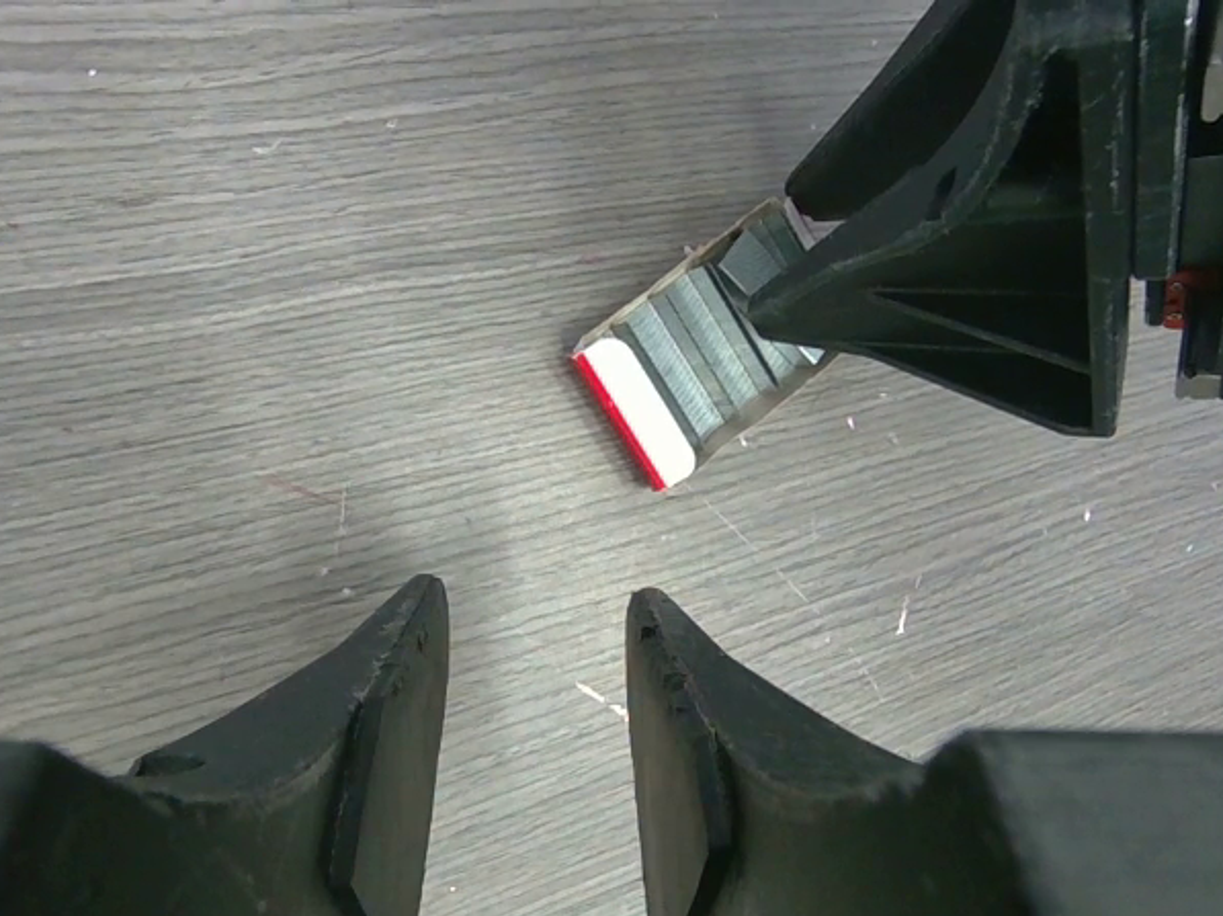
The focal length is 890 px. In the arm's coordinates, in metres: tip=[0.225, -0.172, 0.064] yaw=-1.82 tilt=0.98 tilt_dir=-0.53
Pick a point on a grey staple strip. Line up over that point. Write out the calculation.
Grey staple strip: at (687, 394)
Going straight down, the gripper lands at: (445, 588)
Offset right in the picture ≈ 0.058 m
Offset up in the picture ≈ 0.046 m
Picture right, in the arm's axes = (cos(yaw), sin(yaw)) = (cos(-1.82), sin(-1.82)) = (-0.247, -0.969)
Picture up, in the arm's axes = (-sin(yaw), cos(yaw)) = (0.969, -0.247)
Move = offset right × picture right + offset up × picture up = 0.058 × (-0.247, -0.969) + 0.046 × (0.969, -0.247) = (0.030, -0.068) m
New position = tip + move = (0.225, -0.172) + (0.030, -0.068) = (0.255, -0.240) m
Distance to move = √(0.030² + (-0.068)²) = 0.074 m
Lined up to begin with (within 0.02 m)? 0.074 ≥ 0.02, so no
